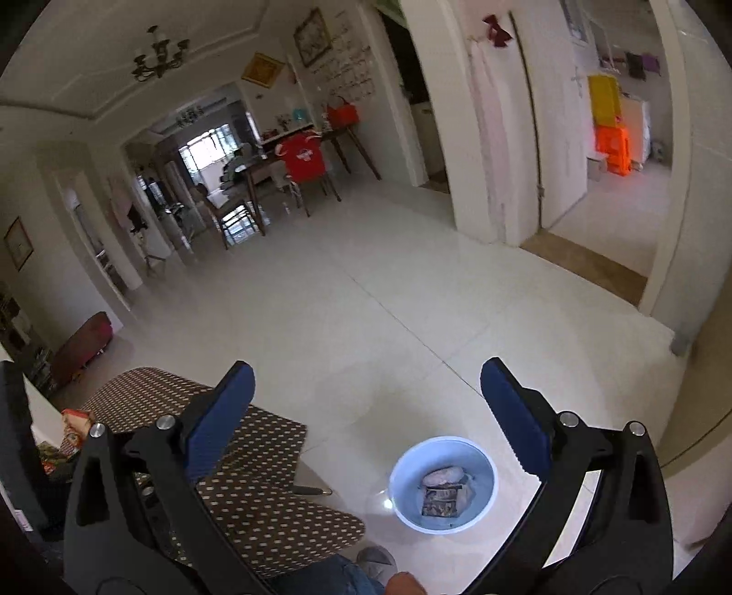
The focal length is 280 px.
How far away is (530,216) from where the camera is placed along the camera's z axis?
58.71 inches

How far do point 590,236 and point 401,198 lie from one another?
5.629 ft

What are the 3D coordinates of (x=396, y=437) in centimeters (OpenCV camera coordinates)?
(11.2, 54.7, 90.7)

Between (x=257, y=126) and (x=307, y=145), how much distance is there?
2.068 meters

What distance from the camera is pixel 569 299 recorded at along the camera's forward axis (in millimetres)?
1115

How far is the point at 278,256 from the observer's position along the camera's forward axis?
236.5 centimetres

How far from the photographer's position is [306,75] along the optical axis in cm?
320.8

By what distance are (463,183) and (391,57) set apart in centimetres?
159.7

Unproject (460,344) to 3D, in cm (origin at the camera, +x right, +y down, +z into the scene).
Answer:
(40.8, 25.6, 114.7)

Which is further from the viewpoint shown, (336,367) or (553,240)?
(553,240)

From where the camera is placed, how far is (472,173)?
1.432 metres

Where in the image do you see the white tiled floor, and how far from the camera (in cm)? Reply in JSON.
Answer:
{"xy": [411, 283], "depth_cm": 155.9}

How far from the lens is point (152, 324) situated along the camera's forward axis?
2186mm

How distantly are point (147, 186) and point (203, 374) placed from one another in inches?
160.88

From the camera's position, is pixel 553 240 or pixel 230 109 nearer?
pixel 553 240

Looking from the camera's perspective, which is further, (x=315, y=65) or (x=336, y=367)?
(x=315, y=65)

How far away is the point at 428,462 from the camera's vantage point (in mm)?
666

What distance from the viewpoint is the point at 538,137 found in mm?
1253

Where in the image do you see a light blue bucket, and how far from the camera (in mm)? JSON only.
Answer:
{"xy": [485, 462], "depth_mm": 556}
